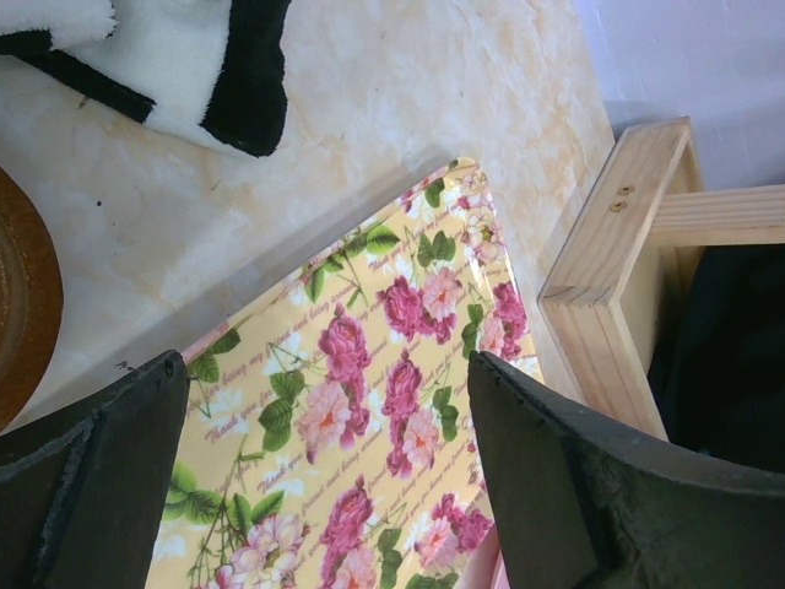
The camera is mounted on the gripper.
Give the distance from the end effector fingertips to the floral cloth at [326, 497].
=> 130 mm away.
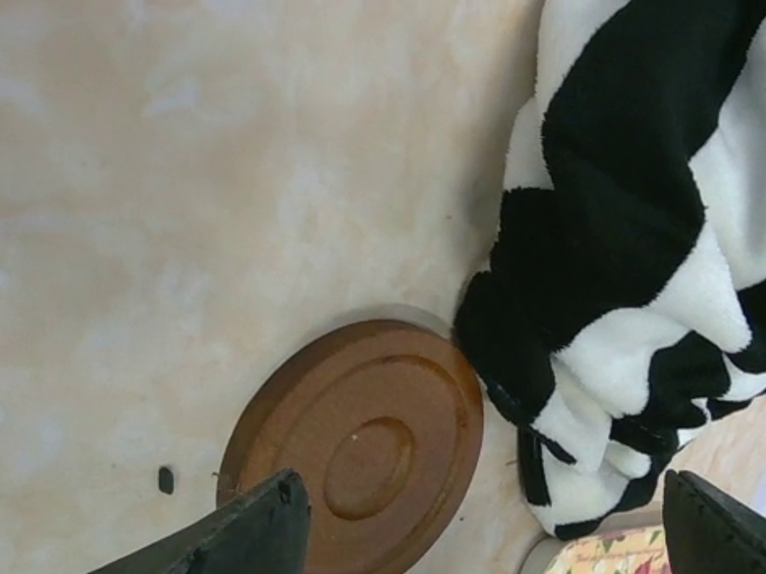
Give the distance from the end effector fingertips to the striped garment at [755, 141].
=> 158 mm away.
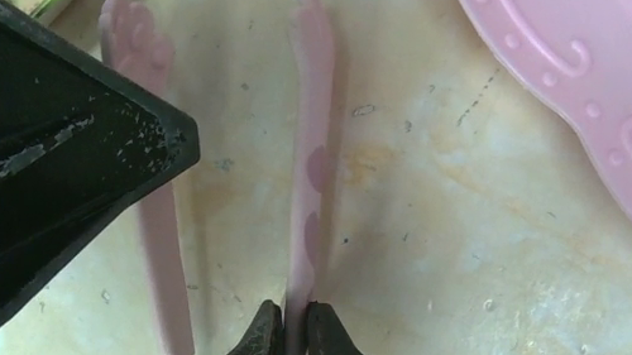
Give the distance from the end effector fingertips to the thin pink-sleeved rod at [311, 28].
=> 78 mm away.
